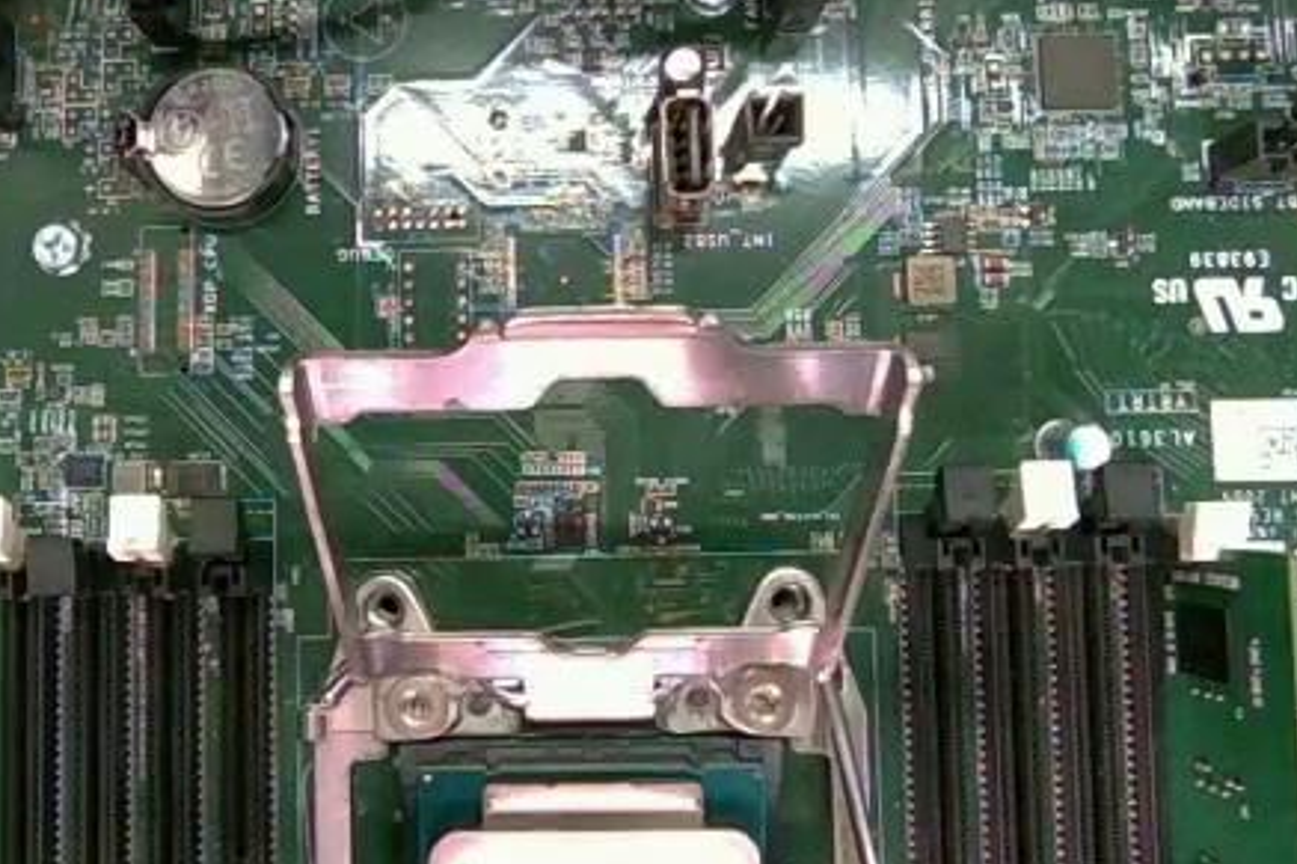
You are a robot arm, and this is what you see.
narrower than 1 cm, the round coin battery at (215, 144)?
No.
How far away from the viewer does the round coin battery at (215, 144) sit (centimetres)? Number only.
16.3
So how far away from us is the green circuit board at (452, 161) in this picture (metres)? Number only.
0.169
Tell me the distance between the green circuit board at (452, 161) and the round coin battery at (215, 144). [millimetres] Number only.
33
